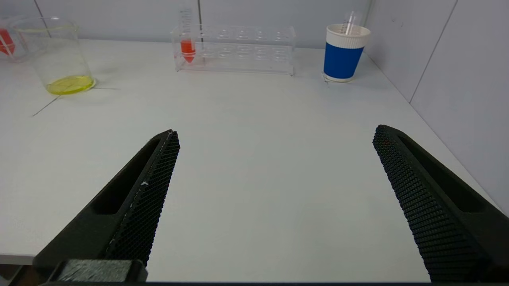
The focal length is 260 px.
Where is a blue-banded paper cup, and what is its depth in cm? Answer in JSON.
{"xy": [345, 45], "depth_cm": 45.2}
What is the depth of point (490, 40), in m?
0.30
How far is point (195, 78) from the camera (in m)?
0.49
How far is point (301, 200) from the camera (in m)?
0.27
